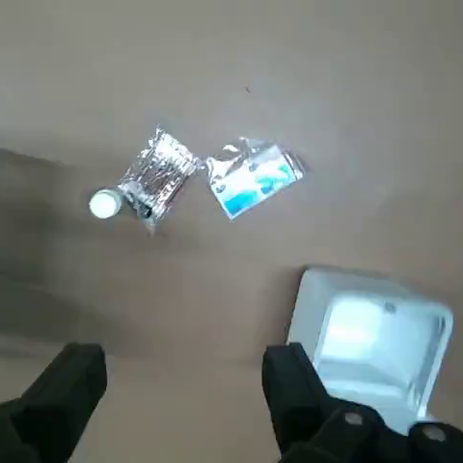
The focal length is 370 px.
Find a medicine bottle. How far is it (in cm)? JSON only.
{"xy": [105, 204], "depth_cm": 43.0}
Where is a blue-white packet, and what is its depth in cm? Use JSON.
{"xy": [250, 178], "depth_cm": 49.0}
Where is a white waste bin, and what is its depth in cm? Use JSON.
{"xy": [370, 338], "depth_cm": 53.8}
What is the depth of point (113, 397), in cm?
54.8
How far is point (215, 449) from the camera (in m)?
0.58
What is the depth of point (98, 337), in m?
0.53
